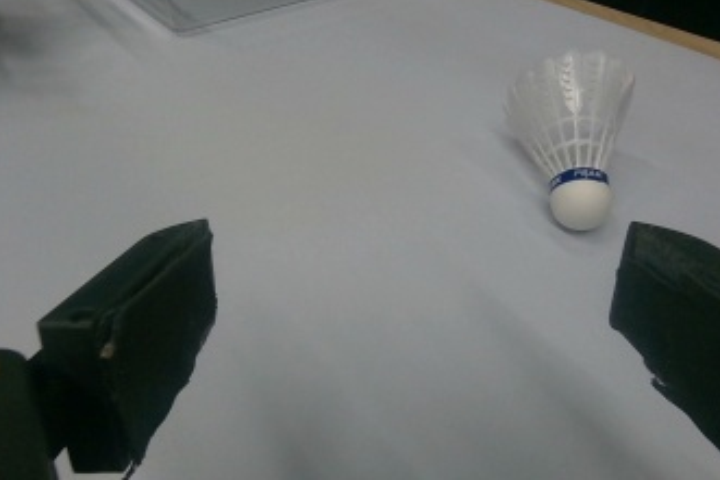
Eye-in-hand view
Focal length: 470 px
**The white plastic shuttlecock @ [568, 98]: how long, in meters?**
I'd say 0.072 m.

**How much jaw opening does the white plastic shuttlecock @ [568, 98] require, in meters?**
Just about 0.050 m.

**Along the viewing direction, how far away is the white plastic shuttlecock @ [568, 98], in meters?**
0.219 m.

